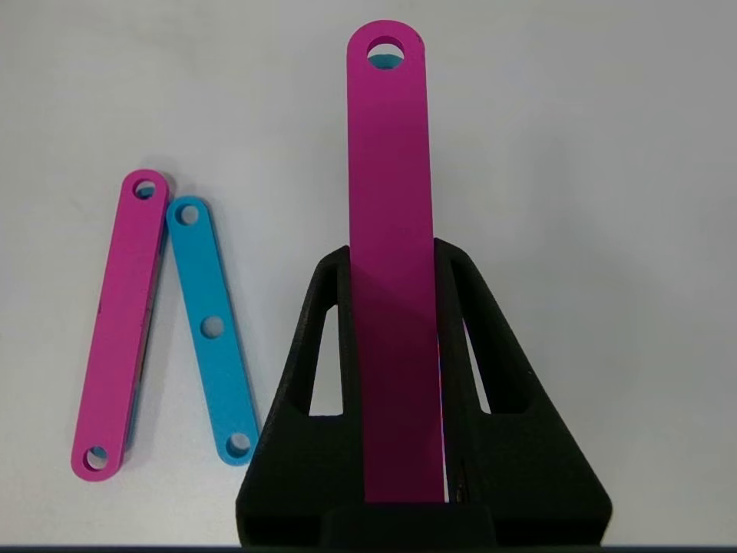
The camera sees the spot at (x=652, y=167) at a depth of 25.2 centimeters.
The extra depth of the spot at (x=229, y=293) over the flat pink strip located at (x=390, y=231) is 9.6 centimeters.
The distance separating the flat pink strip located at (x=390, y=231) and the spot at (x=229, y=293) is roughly 11.8 centimeters.
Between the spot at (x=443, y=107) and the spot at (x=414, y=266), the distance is 14.8 centimeters.
